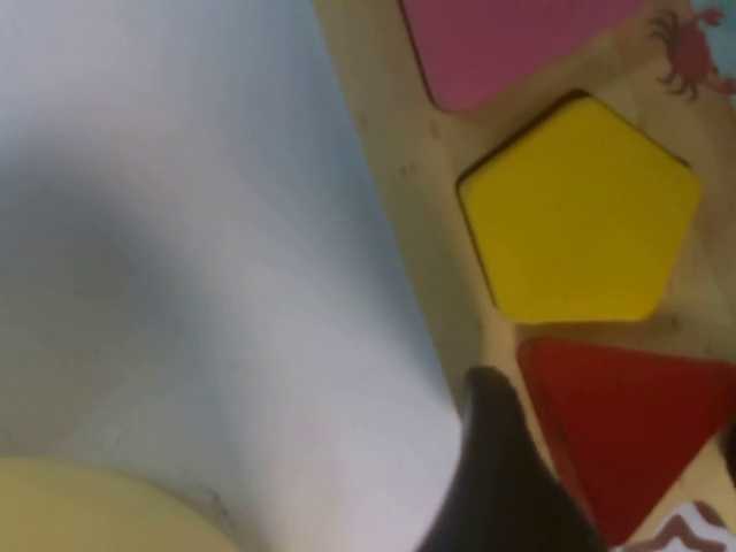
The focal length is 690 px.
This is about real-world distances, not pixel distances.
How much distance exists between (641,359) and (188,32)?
97mm

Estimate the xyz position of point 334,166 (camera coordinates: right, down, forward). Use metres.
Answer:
(-0.005, -0.022, 0.129)

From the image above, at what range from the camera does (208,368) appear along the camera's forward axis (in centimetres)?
13.8

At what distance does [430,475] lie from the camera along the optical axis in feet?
0.46

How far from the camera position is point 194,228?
0.435 ft

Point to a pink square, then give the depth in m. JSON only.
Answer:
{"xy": [518, 47], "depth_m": 0.107}

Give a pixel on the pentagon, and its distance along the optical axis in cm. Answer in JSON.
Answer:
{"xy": [581, 212], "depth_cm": 11.3}

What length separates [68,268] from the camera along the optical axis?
0.445ft

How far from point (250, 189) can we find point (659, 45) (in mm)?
74

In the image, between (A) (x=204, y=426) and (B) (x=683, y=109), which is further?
(A) (x=204, y=426)

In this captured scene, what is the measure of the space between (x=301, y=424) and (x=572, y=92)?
3.13 inches

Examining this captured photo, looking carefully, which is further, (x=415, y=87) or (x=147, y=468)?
(x=147, y=468)

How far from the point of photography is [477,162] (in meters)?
0.12

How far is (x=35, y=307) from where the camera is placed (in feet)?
0.45

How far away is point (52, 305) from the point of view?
138 millimetres

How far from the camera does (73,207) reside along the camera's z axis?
13.3 centimetres

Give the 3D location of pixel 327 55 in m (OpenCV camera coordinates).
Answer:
(-0.006, -0.041, 0.126)
